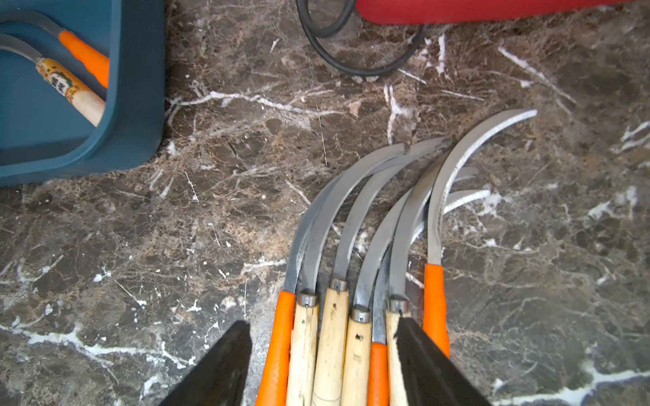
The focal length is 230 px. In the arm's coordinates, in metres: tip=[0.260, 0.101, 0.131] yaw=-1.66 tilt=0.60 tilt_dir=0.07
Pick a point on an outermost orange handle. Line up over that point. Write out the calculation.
Outermost orange handle: pixel (274, 385)
Going straight down, the gripper lands at: (338, 280)
Error right in the picture ≈ -0.057 m
Error up in the picture ≈ -0.084 m
Picture right, in the arm's axes = (cos(yaw), sin(yaw)) = (cos(-1.66), sin(-1.66)) = (-0.089, -0.996)
Picture up, in the arm's axes = (-sin(yaw), cos(yaw)) = (0.996, -0.089)
Move = error right × picture right + error up × picture up = -0.057 × (-0.089, -0.996) + (-0.084) × (0.996, -0.089) = (-0.079, 0.064) m
Target = tip + move = (0.260, 0.101) + (-0.079, 0.064) = (0.181, 0.165) m
Length of the move = √((-0.079)² + 0.064²) = 0.102 m
Lined up to begin with (within 0.02 m)? 0.102 ≥ 0.02, so no
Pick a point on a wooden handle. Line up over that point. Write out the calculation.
Wooden handle: pixel (328, 378)
Going straight down, the gripper lands at: (338, 280)
Error right in the picture ≈ -0.008 m
Error up in the picture ≈ -0.070 m
Picture right, in the arm's axes = (cos(yaw), sin(yaw)) = (cos(-1.66), sin(-1.66)) = (-0.089, -0.996)
Picture up, in the arm's axes = (-sin(yaw), cos(yaw)) = (0.996, -0.089)
Move = error right × picture right + error up × picture up = -0.008 × (-0.089, -0.996) + (-0.070) × (0.996, -0.089) = (-0.069, 0.014) m
Target = tip + move = (0.260, 0.101) + (-0.069, 0.014) = (0.191, 0.115) m
Length of the move = √((-0.069)² + 0.014²) = 0.070 m
Lined up to begin with (within 0.02 m)? 0.070 ≥ 0.02, so no
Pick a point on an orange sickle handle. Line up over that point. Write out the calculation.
Orange sickle handle: pixel (434, 324)
Going straight down, the gripper lands at: (338, 280)
Error right in the picture ≈ 0.079 m
Error up in the picture ≈ -0.032 m
Picture right, in the arm's axes = (cos(yaw), sin(yaw)) = (cos(-1.66), sin(-1.66)) = (-0.089, -0.996)
Picture up, in the arm's axes = (-sin(yaw), cos(yaw)) = (0.996, -0.089)
Move = error right × picture right + error up × picture up = 0.079 × (-0.089, -0.996) + (-0.032) × (0.996, -0.089) = (-0.039, -0.076) m
Target = tip + move = (0.260, 0.101) + (-0.039, -0.076) = (0.221, 0.025) m
Length of the move = √((-0.039)² + (-0.076)²) = 0.085 m
Lined up to begin with (within 0.02 m)? 0.085 ≥ 0.02, so no
